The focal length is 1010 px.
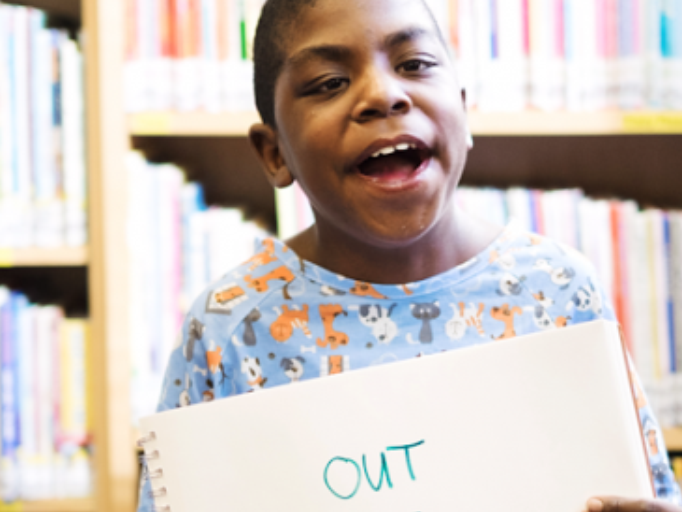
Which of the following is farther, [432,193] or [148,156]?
[148,156]

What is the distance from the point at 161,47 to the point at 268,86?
2.02 ft

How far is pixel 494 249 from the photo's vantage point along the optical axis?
1114 mm

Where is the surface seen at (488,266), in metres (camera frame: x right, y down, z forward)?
(0.16, 0.01, 1.09)

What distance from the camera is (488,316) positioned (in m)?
1.07

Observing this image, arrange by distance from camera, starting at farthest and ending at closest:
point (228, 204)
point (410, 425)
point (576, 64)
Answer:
point (228, 204) → point (576, 64) → point (410, 425)

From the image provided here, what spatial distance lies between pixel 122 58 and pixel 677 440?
1.06 m

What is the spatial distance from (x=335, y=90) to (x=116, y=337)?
760 mm

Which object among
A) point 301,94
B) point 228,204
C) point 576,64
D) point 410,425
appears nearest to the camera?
point 410,425

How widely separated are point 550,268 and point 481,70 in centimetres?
57

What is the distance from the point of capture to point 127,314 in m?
1.62

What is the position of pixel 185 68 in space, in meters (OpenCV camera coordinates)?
(-0.24, -0.29, 1.62)

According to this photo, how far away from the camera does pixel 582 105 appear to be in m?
1.58

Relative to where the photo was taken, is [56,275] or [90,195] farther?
[56,275]

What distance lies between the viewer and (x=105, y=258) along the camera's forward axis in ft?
5.31

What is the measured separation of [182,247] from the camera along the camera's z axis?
1.66 metres

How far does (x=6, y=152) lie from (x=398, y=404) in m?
1.02

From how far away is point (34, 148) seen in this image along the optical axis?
1.66m

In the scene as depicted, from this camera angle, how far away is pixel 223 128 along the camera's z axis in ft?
5.28

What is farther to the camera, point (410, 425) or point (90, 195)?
point (90, 195)

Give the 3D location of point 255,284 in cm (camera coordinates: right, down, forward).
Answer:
(-9, 3, 110)

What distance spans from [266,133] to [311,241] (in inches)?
5.1

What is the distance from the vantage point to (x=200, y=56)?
5.36 feet
